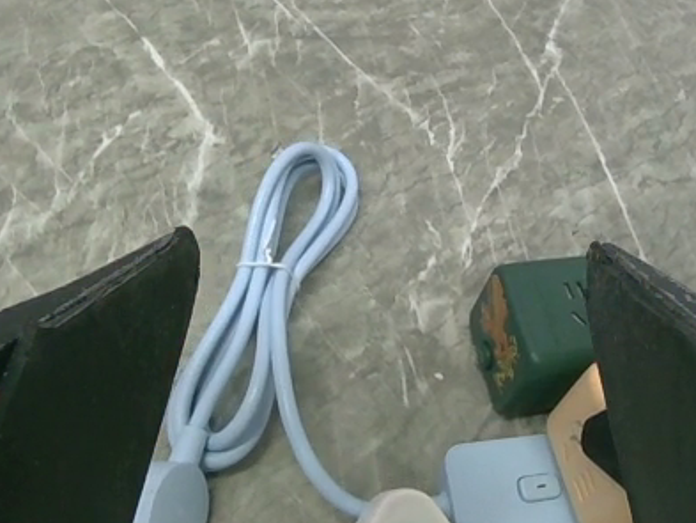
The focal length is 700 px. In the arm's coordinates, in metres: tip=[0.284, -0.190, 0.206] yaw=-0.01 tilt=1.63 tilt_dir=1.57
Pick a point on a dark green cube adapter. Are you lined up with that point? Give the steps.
Dark green cube adapter: pixel (532, 339)
Spot straight below the gripper: (309, 518)
Offset right in the image ≈ 0.084 m
Offset up in the image ≈ 0.063 m
Image right, in the arm's axes = (cos(yaw), sin(yaw)) = (cos(-0.01), sin(-0.01)) = (1.000, -0.010)
Image up, in the arm's axes = (-sin(yaw), cos(yaw)) = (0.010, 1.000)
Move = offset right × image right + offset up × image up = 0.084 × (1.000, -0.010) + 0.063 × (0.010, 1.000) = (0.085, 0.062) m
New position = tip + move = (0.284, -0.190) + (0.085, 0.062) = (0.369, -0.128) m
Length of the move = √(0.085² + 0.062²) = 0.105 m
Lined up (within 0.02 m)? 0.105 ≥ 0.02, so no
